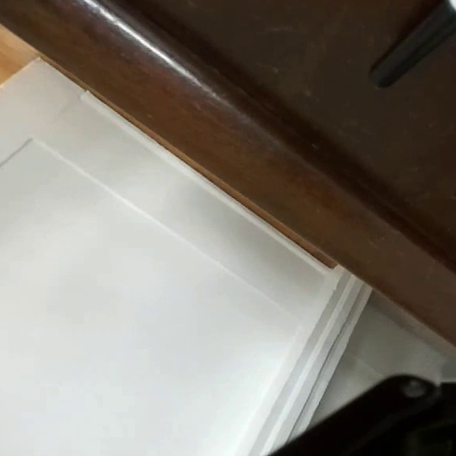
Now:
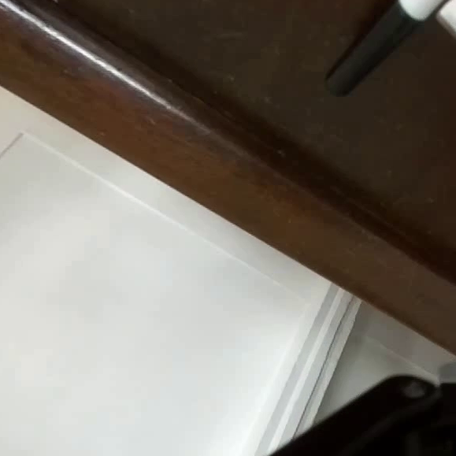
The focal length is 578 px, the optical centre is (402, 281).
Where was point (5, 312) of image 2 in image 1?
out of view
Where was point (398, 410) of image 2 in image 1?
on the gripper
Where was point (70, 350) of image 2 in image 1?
[61, 355]
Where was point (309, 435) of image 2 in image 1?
on the gripper
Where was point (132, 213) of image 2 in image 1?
[134, 223]
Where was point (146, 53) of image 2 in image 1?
[197, 43]
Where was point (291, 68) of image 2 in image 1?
[335, 63]
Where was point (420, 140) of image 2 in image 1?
[449, 137]
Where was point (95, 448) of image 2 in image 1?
[78, 455]
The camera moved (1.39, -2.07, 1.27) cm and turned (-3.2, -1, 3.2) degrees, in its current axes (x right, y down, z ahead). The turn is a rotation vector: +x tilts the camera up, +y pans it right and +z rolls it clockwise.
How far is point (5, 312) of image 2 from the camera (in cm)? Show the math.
Match in image 1: out of view, so can't triangulate
Depth by eye ≈ 115.7 cm
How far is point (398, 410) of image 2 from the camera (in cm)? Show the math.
Match in image 1: it moves with the camera, so can't triangulate
Depth by eye ≈ 11.2 cm
